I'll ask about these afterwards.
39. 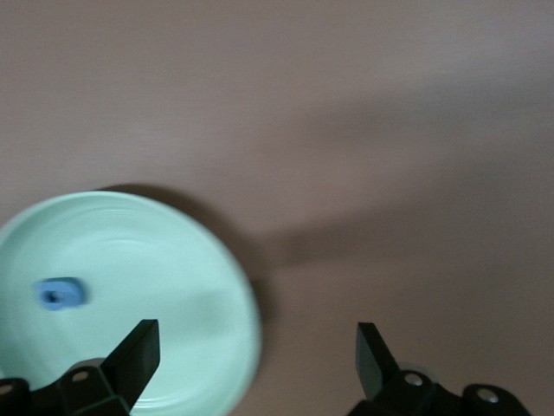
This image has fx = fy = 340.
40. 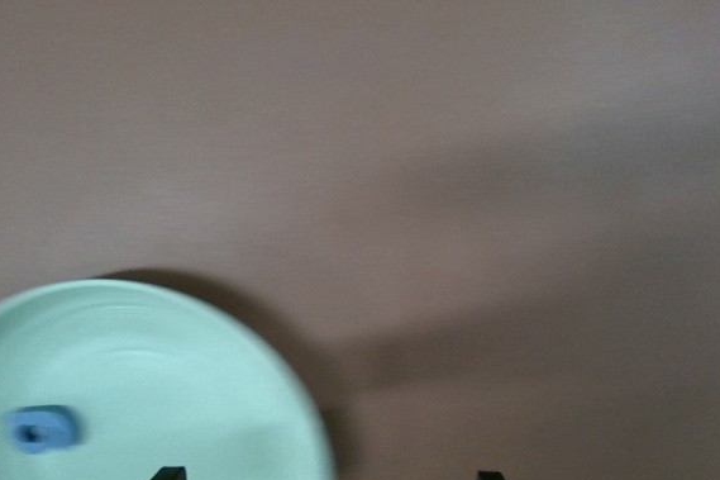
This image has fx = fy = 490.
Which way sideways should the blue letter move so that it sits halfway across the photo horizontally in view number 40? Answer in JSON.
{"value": "right"}
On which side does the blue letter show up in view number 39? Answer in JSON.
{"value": "left"}
